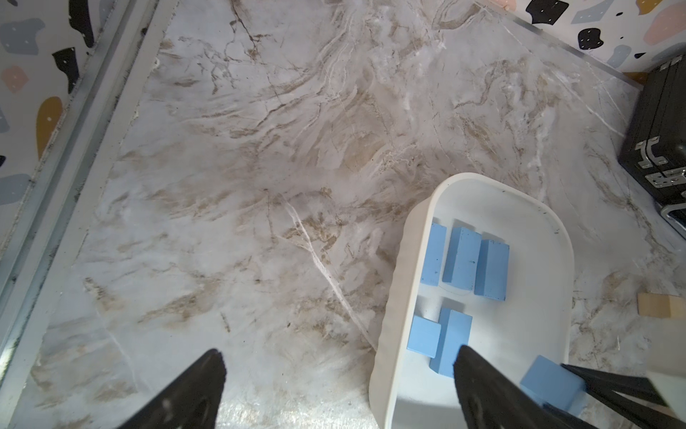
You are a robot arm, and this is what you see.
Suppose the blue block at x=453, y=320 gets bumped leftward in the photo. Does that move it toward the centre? yes
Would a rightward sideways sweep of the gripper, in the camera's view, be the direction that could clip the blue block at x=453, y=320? yes
